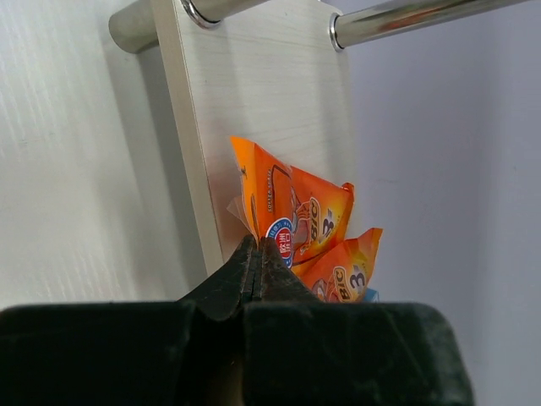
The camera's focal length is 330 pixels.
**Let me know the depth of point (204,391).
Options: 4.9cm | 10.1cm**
4.9cm

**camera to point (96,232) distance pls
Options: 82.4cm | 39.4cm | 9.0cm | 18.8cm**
18.8cm

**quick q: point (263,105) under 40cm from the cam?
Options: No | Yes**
Yes

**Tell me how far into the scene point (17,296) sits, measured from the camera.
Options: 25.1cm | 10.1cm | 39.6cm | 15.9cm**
15.9cm

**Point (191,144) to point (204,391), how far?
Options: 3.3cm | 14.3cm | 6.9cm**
14.3cm

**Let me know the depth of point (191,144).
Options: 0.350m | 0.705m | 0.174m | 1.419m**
0.174m

